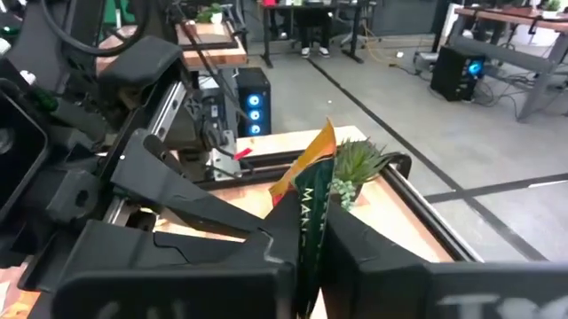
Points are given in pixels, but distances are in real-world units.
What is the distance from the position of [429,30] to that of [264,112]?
3.569m

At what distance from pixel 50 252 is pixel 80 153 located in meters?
0.043

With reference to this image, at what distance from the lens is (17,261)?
4.59 inches

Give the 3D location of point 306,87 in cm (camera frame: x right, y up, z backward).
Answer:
(27.9, 83.4, -339.3)

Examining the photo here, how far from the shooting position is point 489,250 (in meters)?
1.421

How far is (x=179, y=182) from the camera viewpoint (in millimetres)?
132

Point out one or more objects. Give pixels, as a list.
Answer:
- sachet (312, 168)

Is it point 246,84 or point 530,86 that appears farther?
point 530,86

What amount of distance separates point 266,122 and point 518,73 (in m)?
2.538

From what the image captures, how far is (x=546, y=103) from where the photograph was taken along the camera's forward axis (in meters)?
2.724

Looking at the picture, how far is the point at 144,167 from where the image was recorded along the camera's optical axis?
128mm

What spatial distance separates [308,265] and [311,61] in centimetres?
448.1

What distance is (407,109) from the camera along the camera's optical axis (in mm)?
2857

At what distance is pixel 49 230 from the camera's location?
117 mm

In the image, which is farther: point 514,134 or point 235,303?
point 514,134

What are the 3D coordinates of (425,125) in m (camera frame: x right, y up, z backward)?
(1.278, 0.296, -2.581)

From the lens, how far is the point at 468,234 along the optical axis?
4.956 ft

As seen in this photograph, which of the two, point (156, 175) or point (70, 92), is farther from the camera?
point (70, 92)
